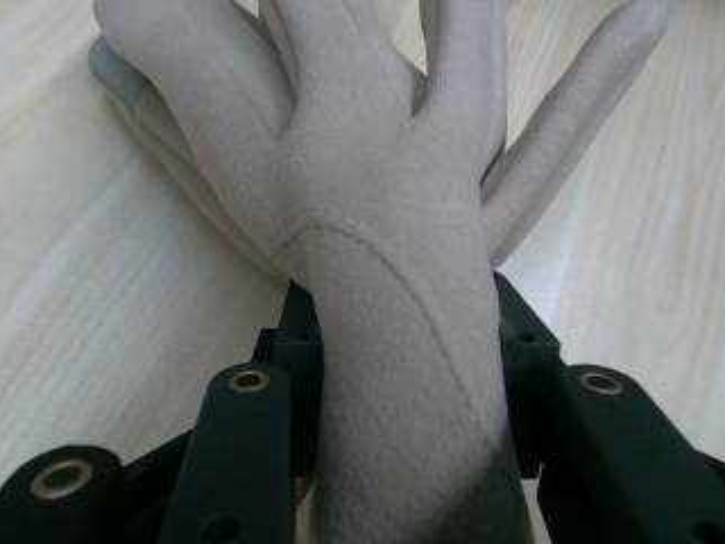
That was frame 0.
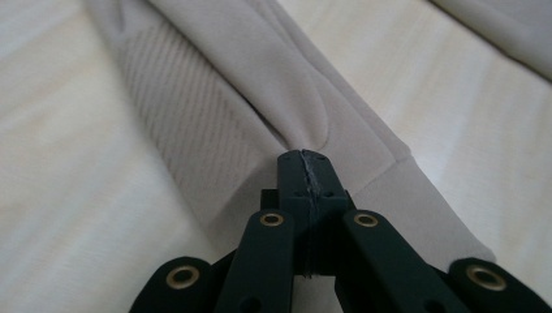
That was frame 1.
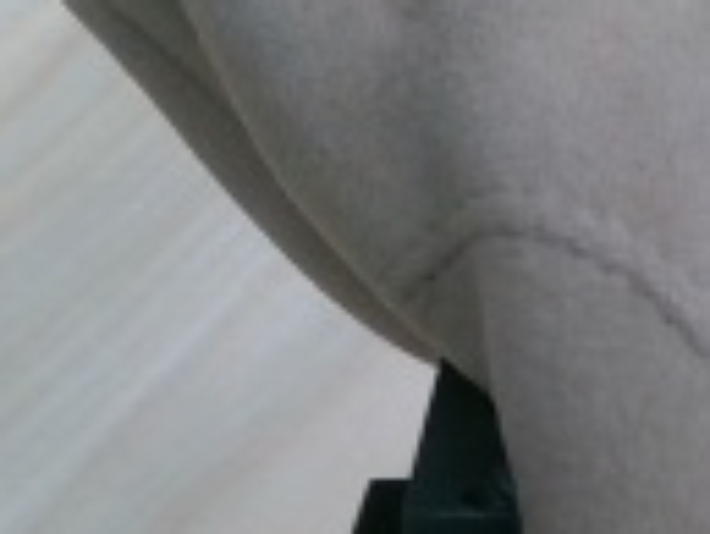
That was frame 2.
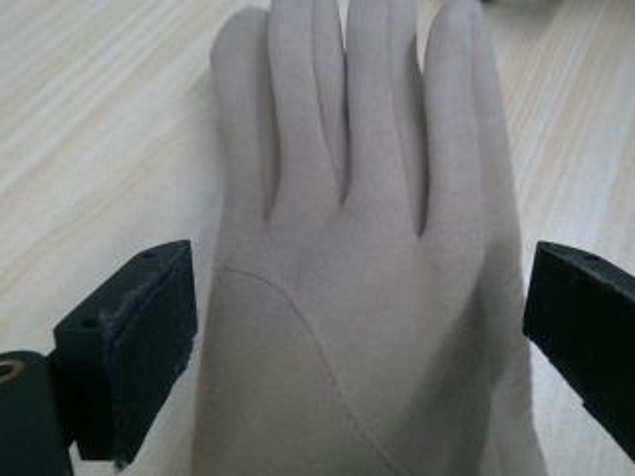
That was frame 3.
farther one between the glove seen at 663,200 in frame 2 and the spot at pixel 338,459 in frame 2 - The spot at pixel 338,459 in frame 2.
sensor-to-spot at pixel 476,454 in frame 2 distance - 0.085 m.
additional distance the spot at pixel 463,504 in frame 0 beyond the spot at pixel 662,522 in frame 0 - 0.021 m.
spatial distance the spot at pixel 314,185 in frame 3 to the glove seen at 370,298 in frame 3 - 0.041 m.
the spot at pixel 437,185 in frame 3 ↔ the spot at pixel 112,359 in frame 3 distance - 0.090 m.
